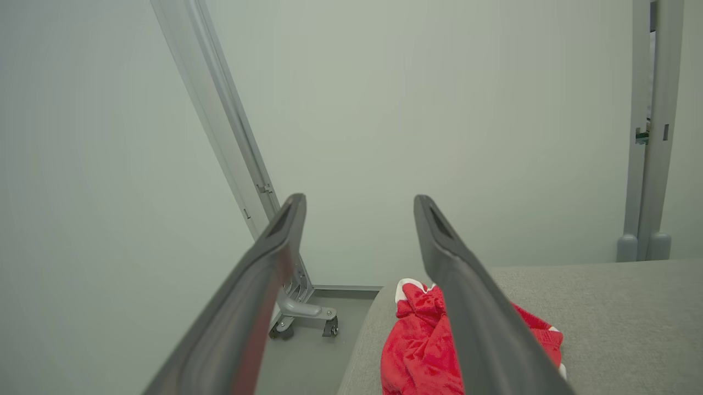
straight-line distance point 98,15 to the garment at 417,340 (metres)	0.825
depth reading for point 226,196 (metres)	0.785
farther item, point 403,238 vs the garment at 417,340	point 403,238
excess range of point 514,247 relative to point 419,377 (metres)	0.421
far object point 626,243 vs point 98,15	point 626,243
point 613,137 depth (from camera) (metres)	0.540
